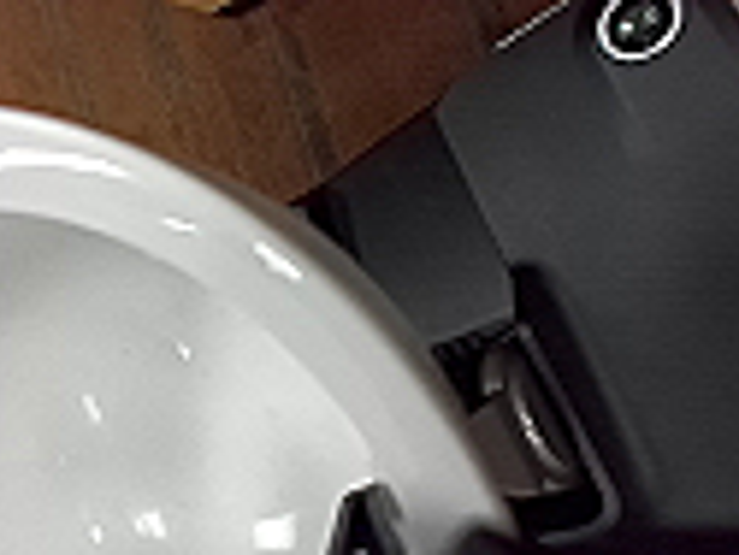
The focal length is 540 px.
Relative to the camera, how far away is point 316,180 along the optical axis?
0.913 metres

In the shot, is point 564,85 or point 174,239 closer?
point 174,239

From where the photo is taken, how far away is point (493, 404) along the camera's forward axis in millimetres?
391

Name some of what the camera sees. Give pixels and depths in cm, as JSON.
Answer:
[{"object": "white bowl", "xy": [56, 369], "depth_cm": 15.7}]

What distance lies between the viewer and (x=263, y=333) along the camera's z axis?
0.151 metres

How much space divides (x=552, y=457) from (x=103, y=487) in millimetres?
326

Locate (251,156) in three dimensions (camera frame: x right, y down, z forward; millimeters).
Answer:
(-220, -226, 979)

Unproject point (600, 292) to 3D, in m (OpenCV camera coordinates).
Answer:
(0.184, 0.012, 0.445)

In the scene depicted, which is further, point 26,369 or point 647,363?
point 647,363

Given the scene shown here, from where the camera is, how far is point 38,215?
0.113 meters

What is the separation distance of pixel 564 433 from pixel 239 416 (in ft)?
1.103

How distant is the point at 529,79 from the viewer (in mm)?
461

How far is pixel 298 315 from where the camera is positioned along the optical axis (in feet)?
0.337

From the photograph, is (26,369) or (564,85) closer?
(26,369)

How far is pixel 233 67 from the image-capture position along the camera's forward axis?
96.0 cm

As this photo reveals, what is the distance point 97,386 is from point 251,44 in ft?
2.952

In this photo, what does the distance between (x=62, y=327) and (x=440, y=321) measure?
0.441m

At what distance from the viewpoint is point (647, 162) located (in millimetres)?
424
